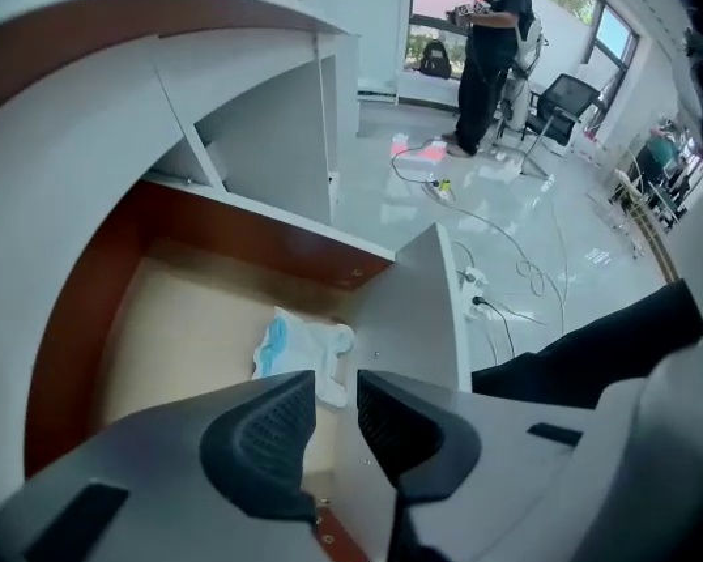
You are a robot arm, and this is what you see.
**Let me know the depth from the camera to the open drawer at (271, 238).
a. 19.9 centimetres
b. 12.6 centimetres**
a. 19.9 centimetres

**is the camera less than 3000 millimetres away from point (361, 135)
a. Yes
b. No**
a. Yes

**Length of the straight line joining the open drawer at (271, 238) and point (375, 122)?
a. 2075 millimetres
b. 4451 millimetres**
a. 2075 millimetres

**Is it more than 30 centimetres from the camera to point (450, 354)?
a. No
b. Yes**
a. No

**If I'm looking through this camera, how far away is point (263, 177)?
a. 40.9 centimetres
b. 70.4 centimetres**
b. 70.4 centimetres

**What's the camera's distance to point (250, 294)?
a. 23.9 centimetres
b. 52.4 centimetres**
a. 23.9 centimetres

